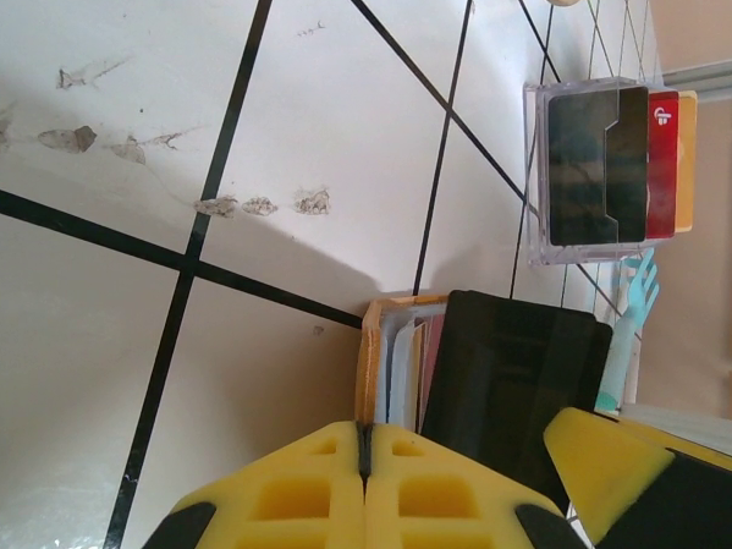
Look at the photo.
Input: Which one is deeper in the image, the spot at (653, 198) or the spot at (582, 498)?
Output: The spot at (653, 198).
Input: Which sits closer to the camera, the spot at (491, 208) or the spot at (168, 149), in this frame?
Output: The spot at (168, 149).
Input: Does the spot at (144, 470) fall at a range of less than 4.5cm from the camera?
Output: No.
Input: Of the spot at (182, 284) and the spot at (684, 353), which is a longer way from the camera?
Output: The spot at (684, 353).
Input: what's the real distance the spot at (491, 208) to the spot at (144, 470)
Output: ~19.8cm.
